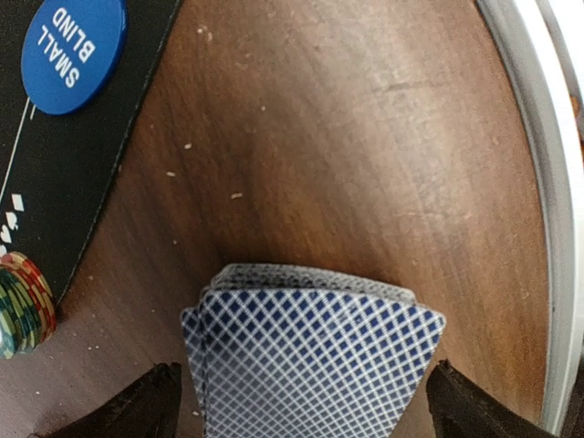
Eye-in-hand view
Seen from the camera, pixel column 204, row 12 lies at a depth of 72 mm.
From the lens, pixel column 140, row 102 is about 79 mm away.
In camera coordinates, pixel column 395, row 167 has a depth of 85 mm.
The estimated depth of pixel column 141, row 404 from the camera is 68 mm.
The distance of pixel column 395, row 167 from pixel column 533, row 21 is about 76 mm.
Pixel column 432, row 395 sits 87 mm from the camera.
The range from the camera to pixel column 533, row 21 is 67 mm.
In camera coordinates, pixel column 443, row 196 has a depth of 88 mm.
